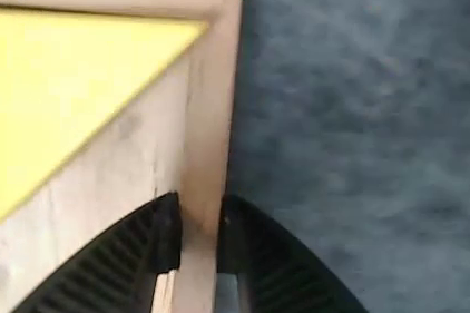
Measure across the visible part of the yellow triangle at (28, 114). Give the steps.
Real span ~ 4.4 cm
Endpoints: (24, 200), (35, 10)
Span in pixels = sqrt((35 - 24)**2 + (200 - 10)**2) = 190 px
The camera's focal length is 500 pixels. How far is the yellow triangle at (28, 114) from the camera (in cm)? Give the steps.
Distance from the camera = focal length * real span / span in pixels = 500 * 4.4 / 190 = 11.6 cm
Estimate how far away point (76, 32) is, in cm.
10.8
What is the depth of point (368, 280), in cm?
13.0
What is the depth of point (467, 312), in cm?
13.1
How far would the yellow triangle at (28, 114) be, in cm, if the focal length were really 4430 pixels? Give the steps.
Distance from the camera = focal length * real span / span in pixels = 4430 * 4.4 / 190 = 102.6 cm
